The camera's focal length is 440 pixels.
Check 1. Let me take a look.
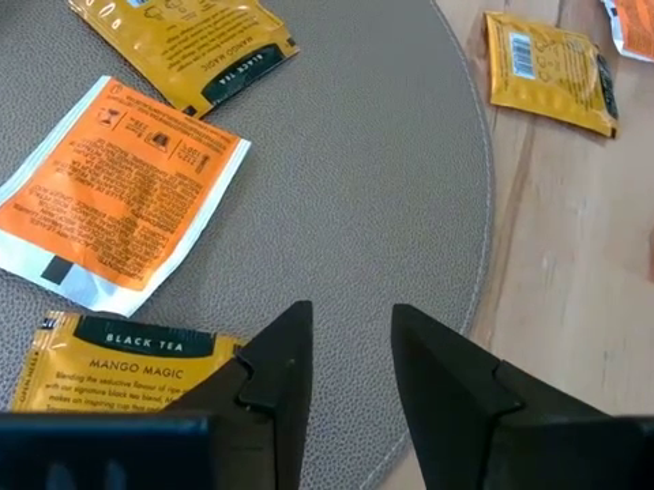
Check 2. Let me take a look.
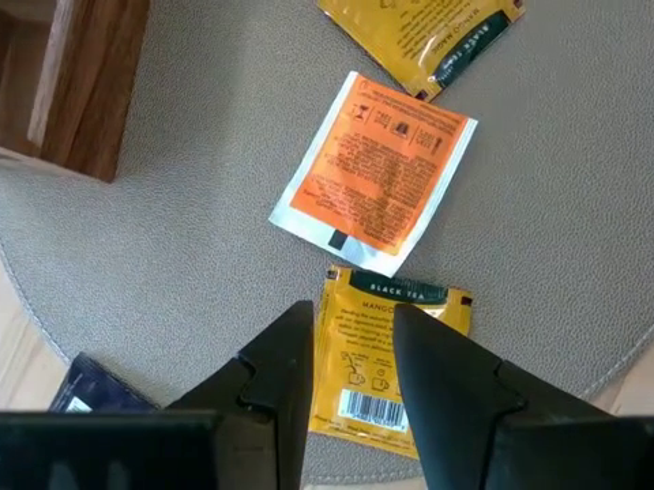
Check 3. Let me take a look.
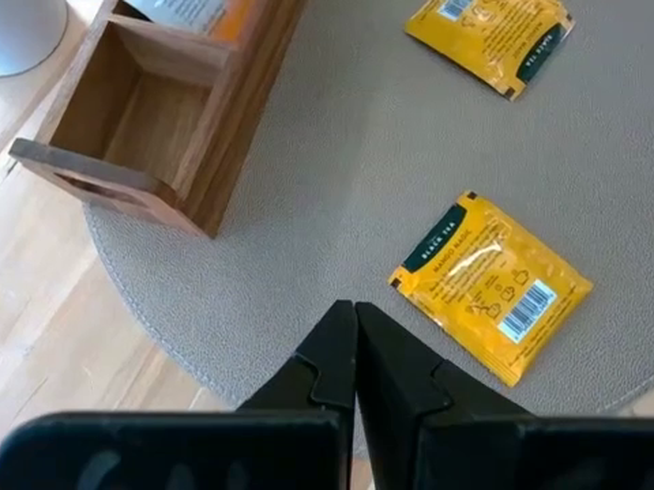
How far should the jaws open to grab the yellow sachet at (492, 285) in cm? ~7.6 centimeters.
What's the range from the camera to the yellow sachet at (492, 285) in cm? ~21.8 centimeters.
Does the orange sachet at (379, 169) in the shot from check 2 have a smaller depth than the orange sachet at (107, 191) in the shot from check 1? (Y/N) N.
